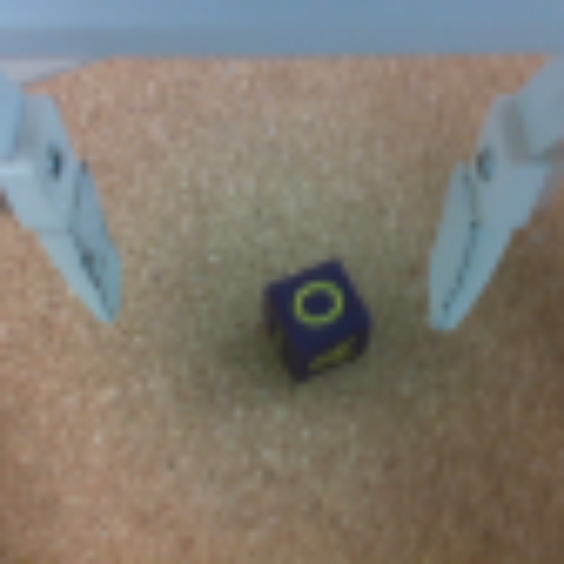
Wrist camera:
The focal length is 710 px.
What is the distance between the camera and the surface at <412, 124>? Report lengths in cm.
About 39.4 cm.

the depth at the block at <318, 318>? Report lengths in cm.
About 29.4 cm.

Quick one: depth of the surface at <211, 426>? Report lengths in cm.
About 30.4 cm.

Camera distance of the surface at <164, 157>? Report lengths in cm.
About 37.6 cm.

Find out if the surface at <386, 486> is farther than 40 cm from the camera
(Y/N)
N.

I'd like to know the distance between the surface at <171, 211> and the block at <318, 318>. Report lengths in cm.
About 11.0 cm.

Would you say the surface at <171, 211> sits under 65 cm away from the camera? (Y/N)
Y.

